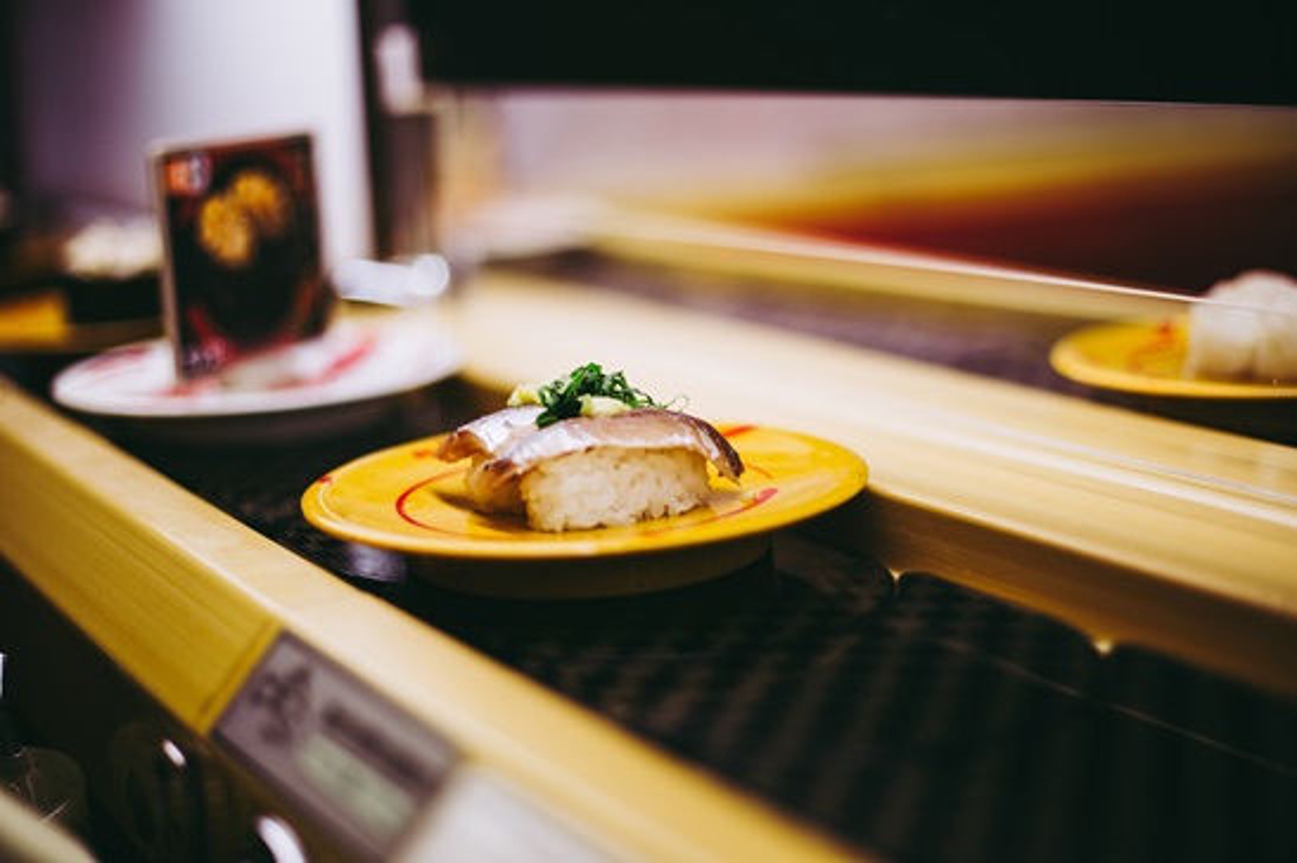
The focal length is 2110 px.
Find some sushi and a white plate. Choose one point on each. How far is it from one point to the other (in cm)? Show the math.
Sushi: pixel (589, 456), depth ≈ 54.6 cm
White plate: pixel (266, 382), depth ≈ 78.2 cm
Offset in the image plane ≈ 12.9 cm
Depth offset = 78.2 - 54.6 = 23.6 cm
Straight-line distance = √(offset in the image plane² + depth offset²) = √(12.9² + 23.6²) = 26.9 cm
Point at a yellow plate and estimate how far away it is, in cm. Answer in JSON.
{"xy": [577, 558], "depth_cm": 53.3}
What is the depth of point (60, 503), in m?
0.67
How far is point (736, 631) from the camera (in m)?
0.54
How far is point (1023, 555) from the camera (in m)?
0.55
